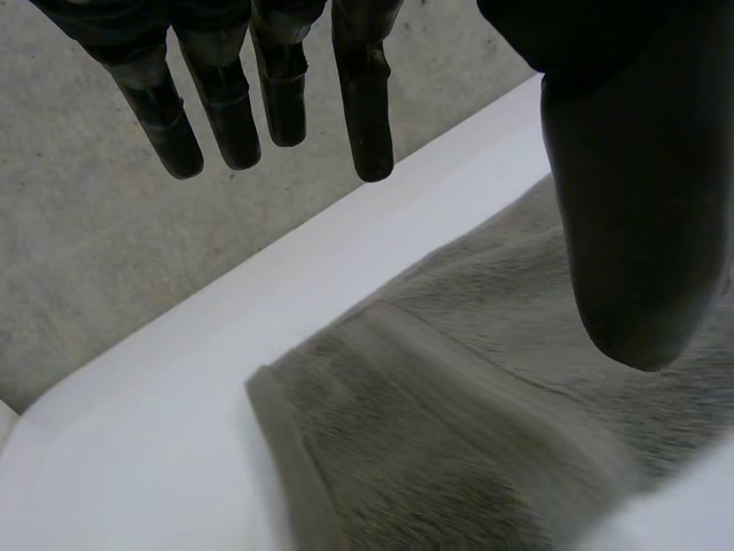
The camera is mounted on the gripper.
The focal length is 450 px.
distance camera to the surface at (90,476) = 319 mm
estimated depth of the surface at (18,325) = 508 mm
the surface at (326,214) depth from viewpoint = 595 mm
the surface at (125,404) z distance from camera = 393 mm
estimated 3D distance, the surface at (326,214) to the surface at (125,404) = 323 mm
